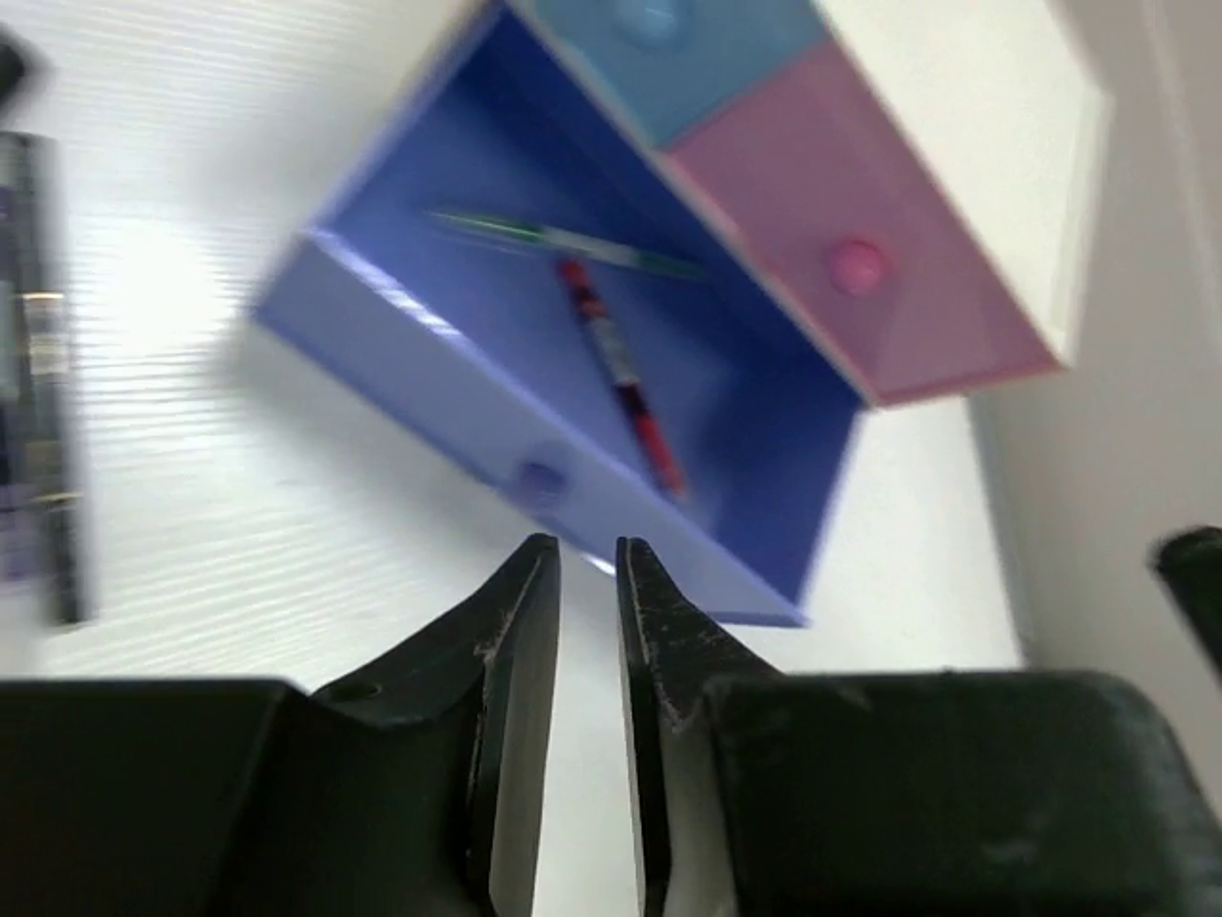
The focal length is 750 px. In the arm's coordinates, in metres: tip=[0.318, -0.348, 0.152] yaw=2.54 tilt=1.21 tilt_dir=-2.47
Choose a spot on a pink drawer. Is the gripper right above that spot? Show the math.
Pink drawer: pixel (804, 170)
Going straight down, the gripper lands at: (350, 586)
Error right in the image ~ 0.100 m
Error up in the image ~ 0.134 m
Image right, in the arm's axes = (cos(yaw), sin(yaw)) = (cos(2.54), sin(2.54)) = (-0.824, 0.566)
Image up, in the arm's axes = (-sin(yaw), cos(yaw)) = (-0.566, -0.824)
Move = error right * image right + error up * image up = 0.100 * (-0.824, 0.566) + 0.134 * (-0.566, -0.824) = (-0.158, -0.054) m
Target = tip + move = (0.318, -0.348) + (-0.158, -0.054) = (0.160, -0.402) m
Length of the move = sqrt((-0.158)**2 + (-0.054)**2) = 0.167 m
Lined up (within 0.02 m)? 0.167 >= 0.02, so no
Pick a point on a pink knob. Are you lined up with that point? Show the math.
Pink knob: pixel (860, 266)
Going straight down, the gripper lands at: (350, 586)
Error right in the image ~ 0.131 m
Error up in the image ~ 0.111 m
Image right, in the arm's axes = (cos(yaw), sin(yaw)) = (cos(2.54), sin(2.54)) = (-0.824, 0.566)
Image up, in the arm's axes = (-sin(yaw), cos(yaw)) = (-0.566, -0.824)
Move = error right * image right + error up * image up = 0.131 * (-0.824, 0.566) + 0.111 * (-0.566, -0.824) = (-0.171, -0.017) m
Target = tip + move = (0.318, -0.348) + (-0.171, -0.017) = (0.147, -0.365) m
Length of the move = sqrt((-0.171)**2 + (-0.017)**2) = 0.172 m
Lined up (within 0.02 m)? 0.172 >= 0.02, so no
